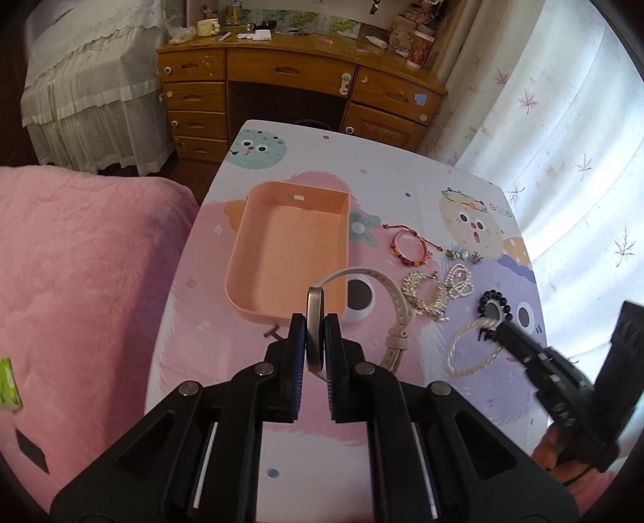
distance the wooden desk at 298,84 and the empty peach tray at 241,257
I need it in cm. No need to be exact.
approx. 82 cm
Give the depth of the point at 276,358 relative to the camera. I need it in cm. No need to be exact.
approx. 8 cm
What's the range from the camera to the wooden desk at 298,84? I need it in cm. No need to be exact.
approx. 78 cm
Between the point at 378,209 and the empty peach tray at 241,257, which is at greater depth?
the point at 378,209
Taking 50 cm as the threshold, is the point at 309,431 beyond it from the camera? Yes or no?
no
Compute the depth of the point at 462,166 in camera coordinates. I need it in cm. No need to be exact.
approx. 61 cm
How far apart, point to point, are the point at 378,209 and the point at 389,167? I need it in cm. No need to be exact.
approx. 12 cm
